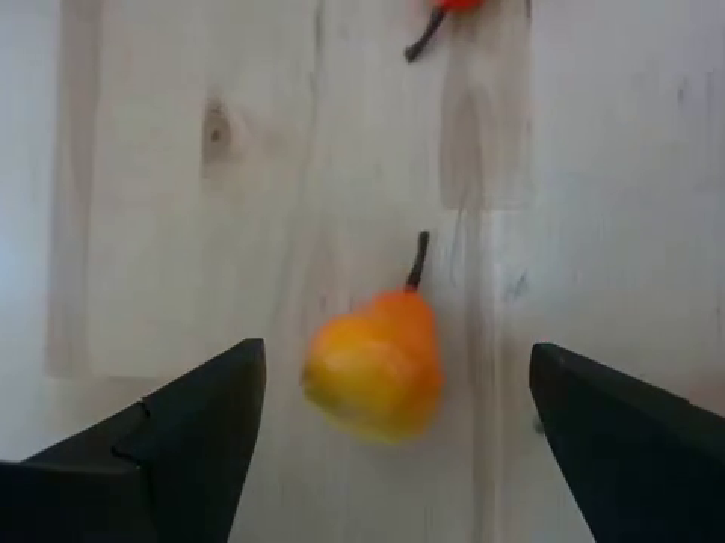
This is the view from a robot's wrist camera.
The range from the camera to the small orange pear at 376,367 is 9.9cm.
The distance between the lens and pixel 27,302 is 13.4cm.
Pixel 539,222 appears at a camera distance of 12.5cm.
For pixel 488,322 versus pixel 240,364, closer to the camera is pixel 240,364.
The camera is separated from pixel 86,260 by 13.3cm.
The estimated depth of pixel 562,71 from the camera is 12.6cm.
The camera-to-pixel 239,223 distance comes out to 13.0cm.
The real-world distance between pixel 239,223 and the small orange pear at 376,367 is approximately 5.7cm.
